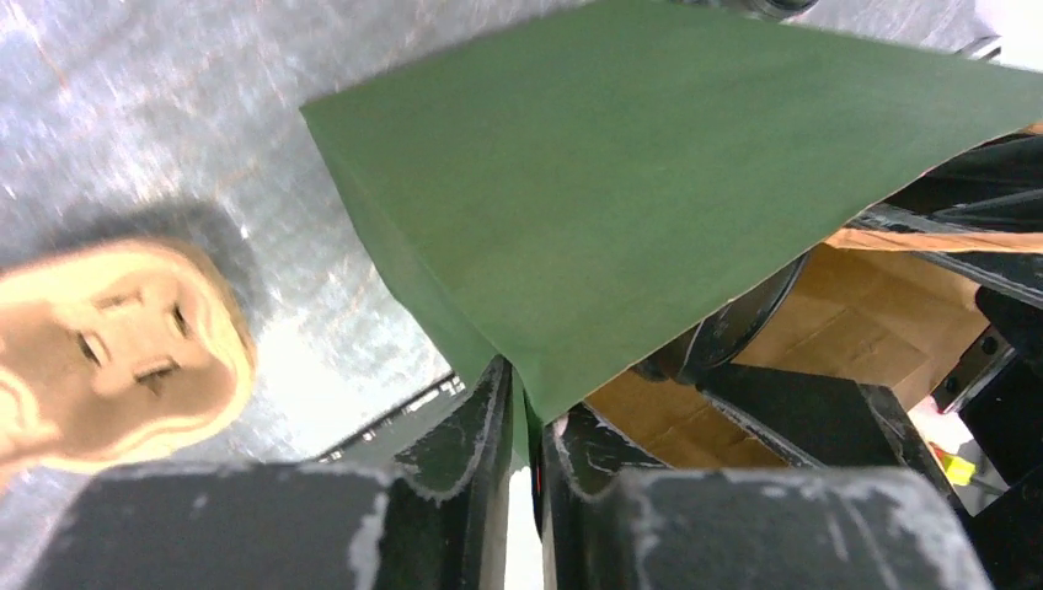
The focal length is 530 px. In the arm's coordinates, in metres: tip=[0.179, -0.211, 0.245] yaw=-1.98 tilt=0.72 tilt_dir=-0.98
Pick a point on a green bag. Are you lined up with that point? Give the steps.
Green bag: pixel (595, 166)
Spot straight below the gripper: (372, 232)
Gap right in the picture ≈ 0.040 m
Gap up in the picture ≈ 0.050 m
Picture right, in the arm's axes = (cos(yaw), sin(yaw)) = (cos(-1.98), sin(-1.98)) = (-0.398, -0.917)
Picture up, in the arm's axes = (-sin(yaw), cos(yaw)) = (0.917, -0.398)
Move = gap right × picture right + gap up × picture up = 0.040 × (-0.398, -0.917) + 0.050 × (0.917, -0.398) = (0.030, -0.057) m
New position = tip + move = (0.179, -0.211) + (0.030, -0.057) = (0.209, -0.268) m
Distance to move = √(0.030² + (-0.057)²) = 0.064 m
Lined up (within 0.02 m)? 0.064 ≥ 0.02, so no
